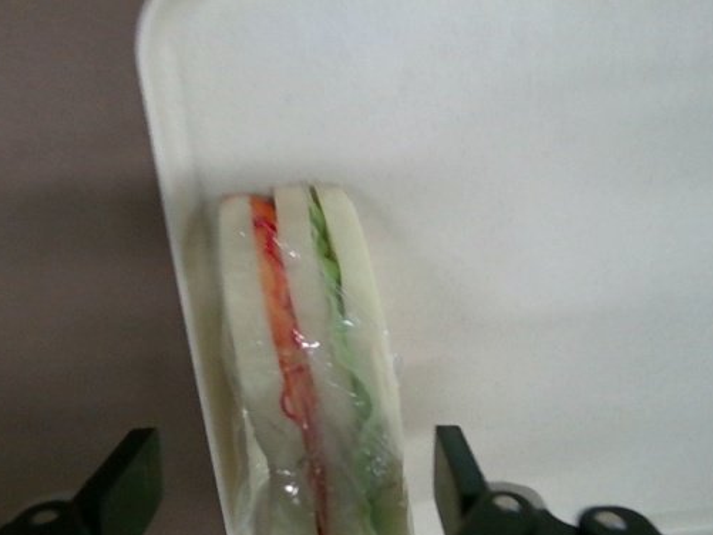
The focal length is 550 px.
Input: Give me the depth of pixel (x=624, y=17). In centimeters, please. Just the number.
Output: 20.0
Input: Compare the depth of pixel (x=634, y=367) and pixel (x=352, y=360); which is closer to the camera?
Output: pixel (x=352, y=360)
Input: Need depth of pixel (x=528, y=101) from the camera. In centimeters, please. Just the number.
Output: 20.7
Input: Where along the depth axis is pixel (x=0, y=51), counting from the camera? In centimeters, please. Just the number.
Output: 19.9
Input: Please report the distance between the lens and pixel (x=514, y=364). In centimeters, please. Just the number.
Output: 23.4
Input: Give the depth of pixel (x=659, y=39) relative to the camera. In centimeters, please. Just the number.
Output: 20.2
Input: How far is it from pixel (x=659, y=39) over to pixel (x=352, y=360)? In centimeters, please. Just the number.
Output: 16.7
